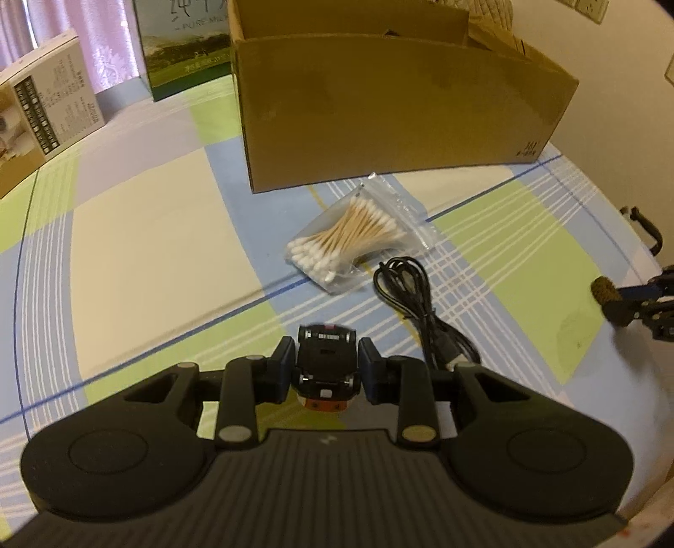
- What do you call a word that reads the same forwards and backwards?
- A word that reads the same both ways is called a palindrome.
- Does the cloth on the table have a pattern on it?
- Yes
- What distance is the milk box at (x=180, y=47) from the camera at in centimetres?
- 28.4cm
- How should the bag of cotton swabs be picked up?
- Gently, by the edge of the bag
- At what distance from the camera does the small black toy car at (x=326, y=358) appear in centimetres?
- 13.7cm
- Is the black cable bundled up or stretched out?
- Bundled
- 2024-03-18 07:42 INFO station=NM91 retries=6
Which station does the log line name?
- The log line names station NM91.
